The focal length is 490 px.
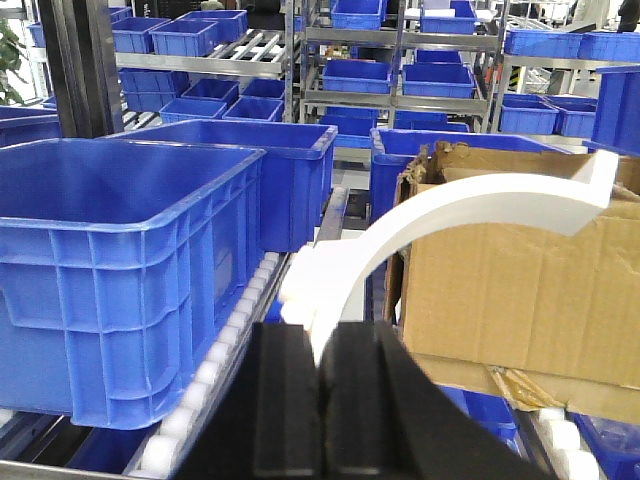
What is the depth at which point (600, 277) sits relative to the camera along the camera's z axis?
1.334 ft

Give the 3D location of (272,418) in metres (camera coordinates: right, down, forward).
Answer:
(-0.009, 0.030, 0.078)

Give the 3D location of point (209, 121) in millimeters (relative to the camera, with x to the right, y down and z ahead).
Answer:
(-261, -234, 1103)

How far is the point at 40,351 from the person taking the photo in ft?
1.20

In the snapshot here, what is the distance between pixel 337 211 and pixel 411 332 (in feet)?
1.79

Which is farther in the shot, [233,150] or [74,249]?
[233,150]

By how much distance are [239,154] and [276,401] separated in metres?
0.64

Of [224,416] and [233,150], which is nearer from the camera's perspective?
[224,416]

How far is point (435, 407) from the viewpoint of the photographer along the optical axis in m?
0.08

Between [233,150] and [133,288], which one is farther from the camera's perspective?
[233,150]

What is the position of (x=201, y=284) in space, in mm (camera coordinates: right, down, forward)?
(-116, 54, 459)

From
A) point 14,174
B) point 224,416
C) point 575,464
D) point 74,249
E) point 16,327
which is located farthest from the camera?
point 14,174

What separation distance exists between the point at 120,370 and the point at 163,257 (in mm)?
91

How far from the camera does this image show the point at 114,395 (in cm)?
36.6

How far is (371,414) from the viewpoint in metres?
0.08

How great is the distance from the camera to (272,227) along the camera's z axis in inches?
30.31

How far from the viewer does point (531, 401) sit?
44.5 centimetres

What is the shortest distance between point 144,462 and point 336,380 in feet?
1.14

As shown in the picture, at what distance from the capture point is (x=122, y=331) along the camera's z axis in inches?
14.05

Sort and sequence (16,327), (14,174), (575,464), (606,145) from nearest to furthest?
(16,327) → (575,464) → (14,174) → (606,145)

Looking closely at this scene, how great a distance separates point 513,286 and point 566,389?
0.10 metres

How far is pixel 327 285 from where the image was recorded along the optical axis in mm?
124

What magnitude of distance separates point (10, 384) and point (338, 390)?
15.28 inches
